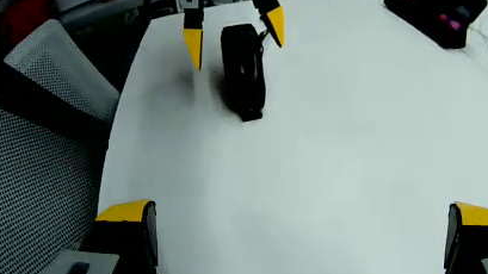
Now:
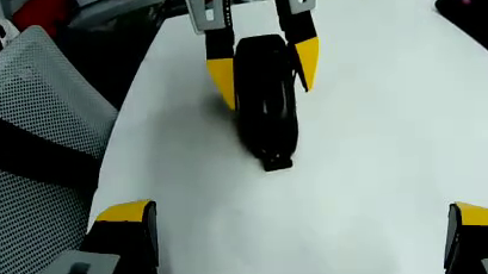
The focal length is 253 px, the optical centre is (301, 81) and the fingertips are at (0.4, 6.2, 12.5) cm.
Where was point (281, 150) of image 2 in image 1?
[254, 104]
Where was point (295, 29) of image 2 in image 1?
[264, 3]
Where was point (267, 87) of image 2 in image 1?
[243, 56]
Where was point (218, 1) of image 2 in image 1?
out of view
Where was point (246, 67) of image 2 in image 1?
[227, 44]
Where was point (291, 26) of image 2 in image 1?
[261, 2]
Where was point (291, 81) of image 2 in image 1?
[261, 54]
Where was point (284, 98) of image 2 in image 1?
[255, 65]
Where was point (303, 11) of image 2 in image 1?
out of view
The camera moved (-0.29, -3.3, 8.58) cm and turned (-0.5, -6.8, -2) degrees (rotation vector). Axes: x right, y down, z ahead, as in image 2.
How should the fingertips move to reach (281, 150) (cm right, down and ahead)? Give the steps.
Same point in image 1: (254, 104)
Lens distortion: small
With the camera's turn undone = (254, 104) rotated by (0.5, 6.8, 2) degrees = (284, 100)
Parallax in y = 100 - 150 = -50 px
Pixels from centre = 100 - 81 = 19 px
Depth = (focal length · move down - pixels from centre · move ahead) / parallax = (253 · (-3.3) - 19 · 8.58) / (-50) = (-834.9 - 163.02) / (-50) = -997.92 / (-50) = 20.0 cm
Right of the camera = (x - centre x) · depth / focal length = (281 - 301) · 20.0 / 253 = -1.6 cm
Down from the camera = (y - centre y) · depth / focal length = (150 - 81) · 20.0 / 253 = 5.5 cm
Offset = (right, down, depth) - fingertips = (-1.6, 5.5, 20.0) - (0.4, 6.2, 12.5) = (-2.0, -0.7, 7.5) cm
Is that point where the fingertips would close? no
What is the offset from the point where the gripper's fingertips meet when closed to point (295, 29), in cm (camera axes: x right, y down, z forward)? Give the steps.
Same point in image 1: (264, 3)
Lens distortion: too large to triangulate
Depth by eye ≈ 19.9 cm
Right of the camera = (x - centre x) · depth / focal length = (295 - 301) · 19.9 / 253 = -0.5 cm
Down from the camera = (y - centre y) · depth / focal length = (29 - 81) · 19.9 / 253 = -4.1 cm
Offset = (right, down, depth) - fingertips = (-0.5, -4.1, 19.9) - (0.4, 6.2, 12.5) = (-0.9, -10.3, 7.4) cm
Is that point where the fingertips would close? no
